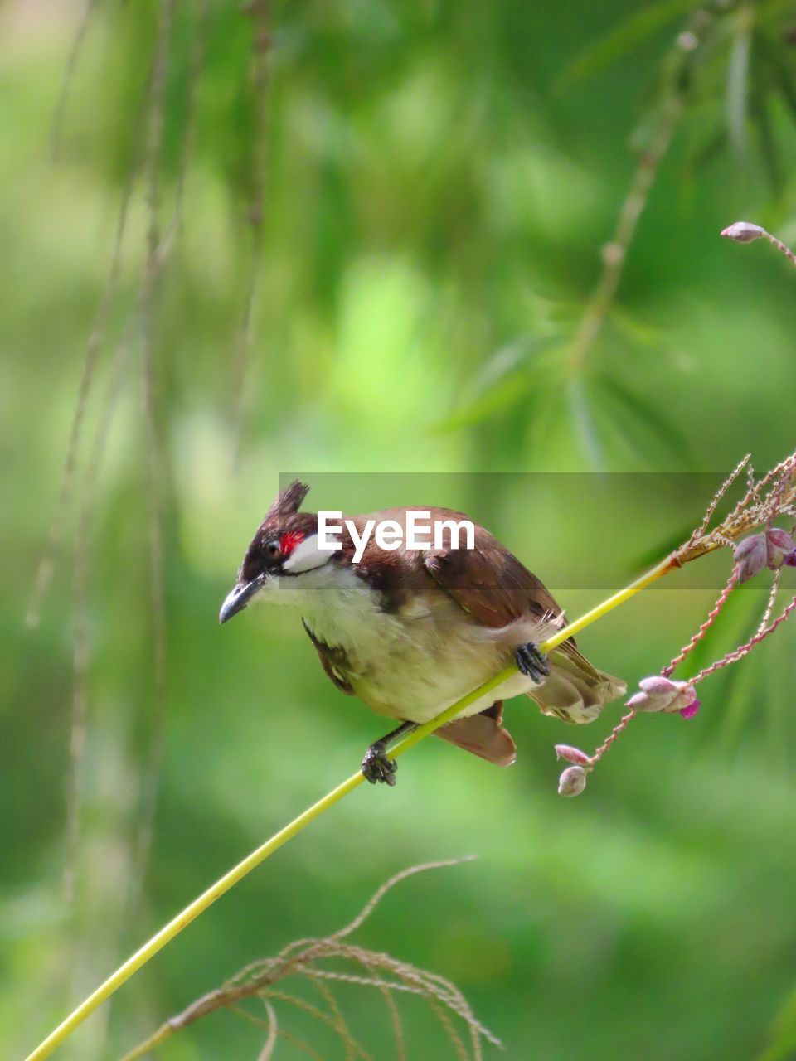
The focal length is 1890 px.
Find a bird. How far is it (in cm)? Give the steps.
Pixel: (419, 623)
Edge pixels: (254, 540), (598, 712)
Size in pixels = √((598 − 254)² + (712 − 540)²) = 385 px
Real size ≈ 13.5 cm
Depth = focal length × real size ÷ size in pixels = 1890 × 13.5 ÷ 385 = 66.3 cm
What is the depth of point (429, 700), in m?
0.665
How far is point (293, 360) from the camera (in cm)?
98.7
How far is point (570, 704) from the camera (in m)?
0.614
